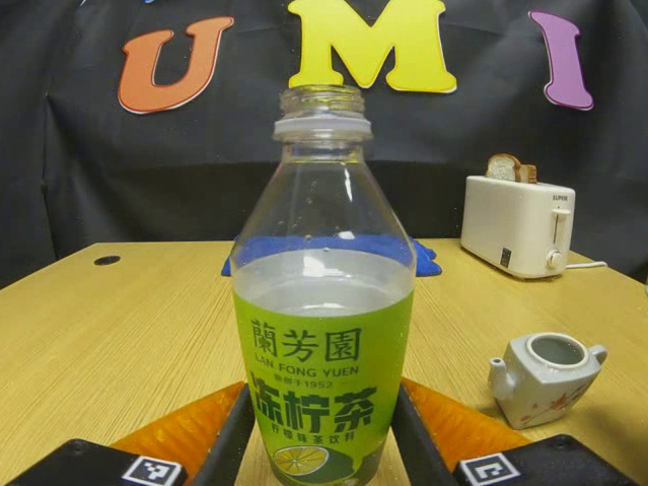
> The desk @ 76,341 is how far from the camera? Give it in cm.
24.3 cm, roughly.
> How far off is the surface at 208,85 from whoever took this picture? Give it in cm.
58.4 cm.
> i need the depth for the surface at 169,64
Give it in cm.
The camera is 57.7 cm from the surface at 169,64.
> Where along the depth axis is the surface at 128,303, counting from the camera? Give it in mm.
Maybe 341 mm.
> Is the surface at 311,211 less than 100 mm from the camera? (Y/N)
Y
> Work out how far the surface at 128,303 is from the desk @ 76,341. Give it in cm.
My estimate is 10.2 cm.
